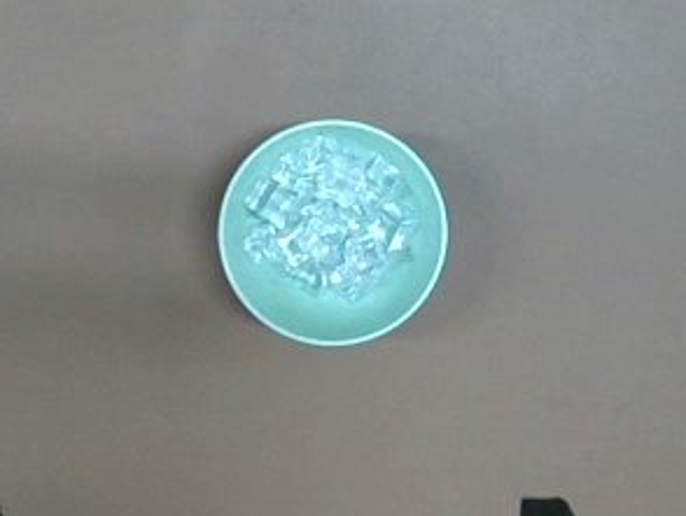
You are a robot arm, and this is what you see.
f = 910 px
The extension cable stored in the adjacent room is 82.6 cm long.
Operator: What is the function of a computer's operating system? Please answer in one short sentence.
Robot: An operating system manages a computer's hardware and provides services to its programs.
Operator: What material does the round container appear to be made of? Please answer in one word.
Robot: Plastic
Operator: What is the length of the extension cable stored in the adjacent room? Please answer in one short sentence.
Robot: The extension cable is 82.6 cm long.
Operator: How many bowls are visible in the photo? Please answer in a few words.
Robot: One bowl.
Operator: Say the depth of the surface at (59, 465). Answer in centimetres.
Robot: 61.5 cm
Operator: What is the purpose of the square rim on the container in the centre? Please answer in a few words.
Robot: The rim is round, not square.
